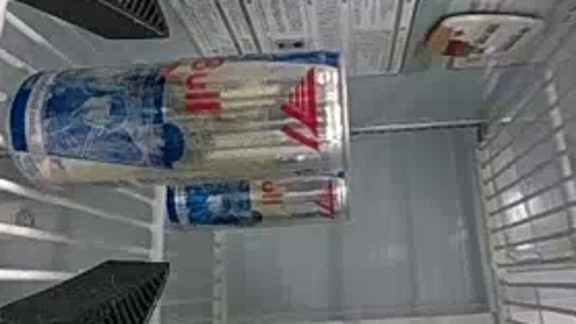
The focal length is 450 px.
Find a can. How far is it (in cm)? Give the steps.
Position in the image: (209, 118)
Edge pixels: (8, 133), (346, 110)
Span in pixels = √((346 − 8)² + (133 − 110)²) = 339 px
True span ≈ 13.2 cm
Distance from the camera = focal length × true span ÷ span in pixels = 450 × 13.2 ÷ 339 = 17.5 cm
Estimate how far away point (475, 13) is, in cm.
27.6
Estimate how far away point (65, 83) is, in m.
0.177
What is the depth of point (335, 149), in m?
0.172
